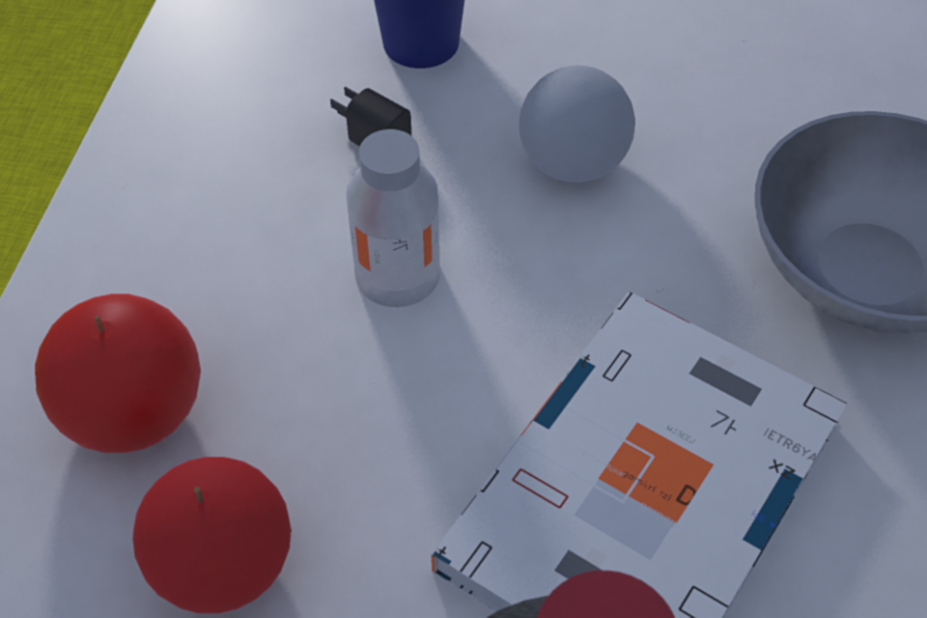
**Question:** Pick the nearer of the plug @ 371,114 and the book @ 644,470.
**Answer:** the book

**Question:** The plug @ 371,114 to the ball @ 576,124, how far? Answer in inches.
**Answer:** 4.8 in

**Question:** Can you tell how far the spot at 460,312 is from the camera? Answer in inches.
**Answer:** 27.3 in

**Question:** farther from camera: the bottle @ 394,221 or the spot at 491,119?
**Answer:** the spot at 491,119

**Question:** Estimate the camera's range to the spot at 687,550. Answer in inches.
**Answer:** 23.2 in

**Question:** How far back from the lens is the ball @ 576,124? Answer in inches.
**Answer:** 27.5 in

